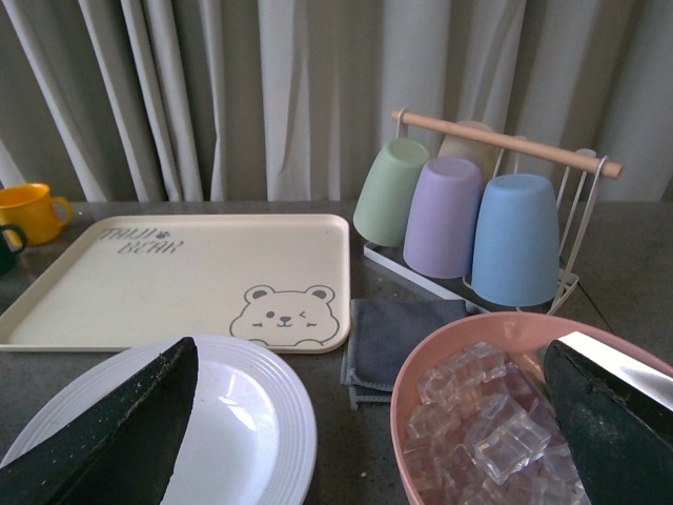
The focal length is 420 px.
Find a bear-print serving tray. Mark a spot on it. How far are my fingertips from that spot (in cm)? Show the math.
Where the fingertips would meet: at (369, 351), depth ≈ 10.0 cm
Bear-print serving tray: at (263, 279), depth ≈ 51.5 cm
Ahead = object depth - fingertip depth = 51.5 - 10.0 = 41.5 cm
Right of the fingertips ≈ -9.8 cm
Down from the fingertips ≈ 0.4 cm
Total distance = √(ahead² + right² + down²) = √(41.5² + (-9.8)² + 0.4²) = 42.6 cm
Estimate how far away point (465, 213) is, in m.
0.386
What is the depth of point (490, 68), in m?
0.554
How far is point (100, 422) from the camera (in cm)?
7.0
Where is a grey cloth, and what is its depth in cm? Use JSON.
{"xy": [386, 326], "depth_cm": 42.8}
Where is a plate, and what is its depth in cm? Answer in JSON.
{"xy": [250, 439], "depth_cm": 32.5}
